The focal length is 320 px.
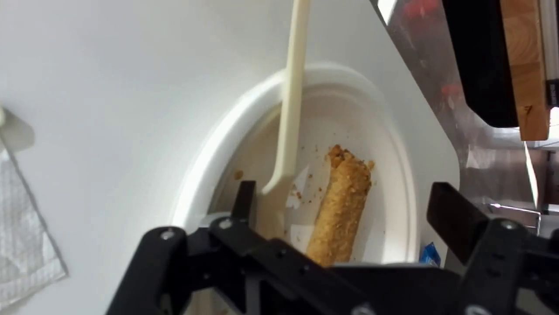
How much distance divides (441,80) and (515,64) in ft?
7.109

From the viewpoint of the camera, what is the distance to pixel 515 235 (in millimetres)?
108

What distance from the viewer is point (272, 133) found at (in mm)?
171

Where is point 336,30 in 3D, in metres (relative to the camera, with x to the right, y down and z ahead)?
(0.037, -0.087, 0.218)

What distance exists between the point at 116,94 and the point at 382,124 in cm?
17.7

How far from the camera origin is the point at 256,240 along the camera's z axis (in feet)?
0.330

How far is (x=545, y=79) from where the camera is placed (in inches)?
15.80

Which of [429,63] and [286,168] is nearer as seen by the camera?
[286,168]

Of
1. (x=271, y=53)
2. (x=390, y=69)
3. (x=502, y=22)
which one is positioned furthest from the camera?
(x=502, y=22)

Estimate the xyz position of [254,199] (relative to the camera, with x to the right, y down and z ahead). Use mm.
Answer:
(-12, 18, 143)

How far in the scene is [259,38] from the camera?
17.3 centimetres

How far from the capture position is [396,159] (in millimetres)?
252

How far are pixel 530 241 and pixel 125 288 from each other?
129 millimetres

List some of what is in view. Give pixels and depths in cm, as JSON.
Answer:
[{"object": "fork", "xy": [291, 109], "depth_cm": 16.5}, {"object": "brown bar", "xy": [343, 205], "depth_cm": 19.8}, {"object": "plate", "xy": [401, 187], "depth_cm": 25.7}]

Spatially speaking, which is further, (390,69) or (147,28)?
(390,69)

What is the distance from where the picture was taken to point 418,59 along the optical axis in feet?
6.745

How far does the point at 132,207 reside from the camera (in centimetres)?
12.9

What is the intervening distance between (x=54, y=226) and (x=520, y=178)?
480.2cm
